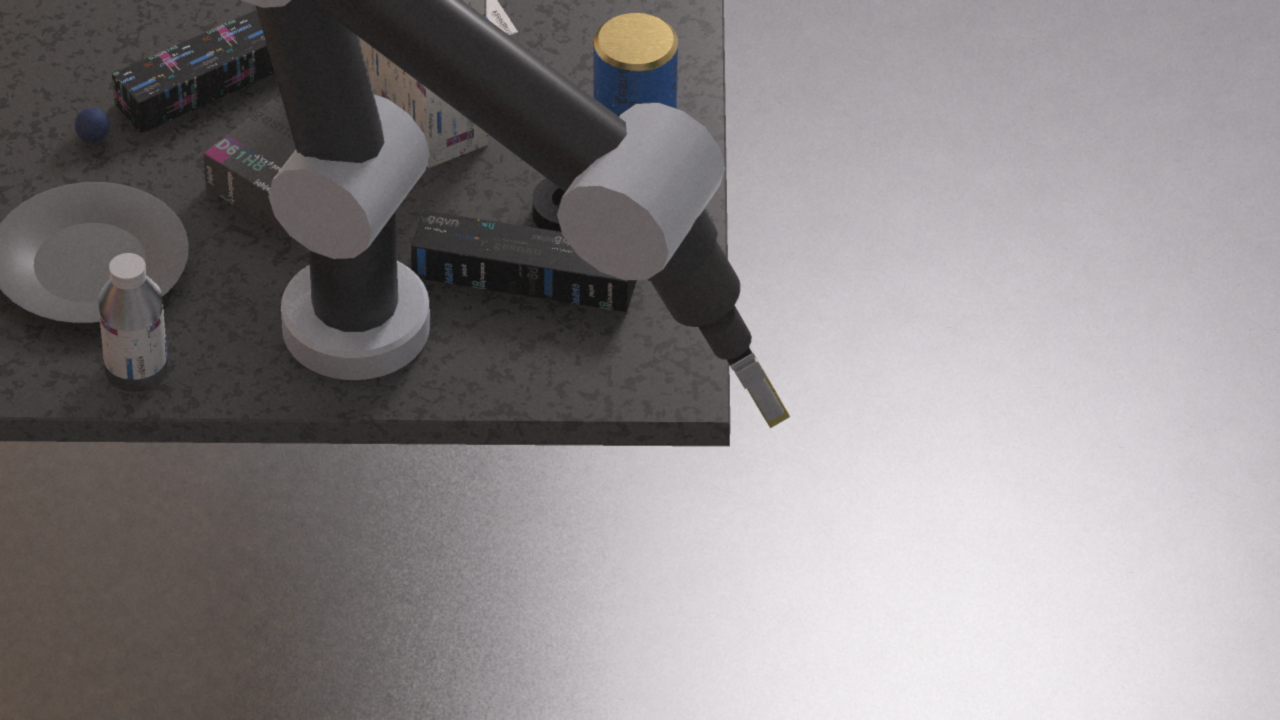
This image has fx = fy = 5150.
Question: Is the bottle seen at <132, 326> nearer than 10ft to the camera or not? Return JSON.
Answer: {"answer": false}

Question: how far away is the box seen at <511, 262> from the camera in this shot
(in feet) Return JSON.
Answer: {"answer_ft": 14.5}

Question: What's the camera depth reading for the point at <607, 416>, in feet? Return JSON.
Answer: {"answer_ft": 14.2}

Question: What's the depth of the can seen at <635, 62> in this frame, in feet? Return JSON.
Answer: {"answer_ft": 14.7}

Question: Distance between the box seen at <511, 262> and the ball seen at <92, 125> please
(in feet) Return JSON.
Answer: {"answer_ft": 1.4}

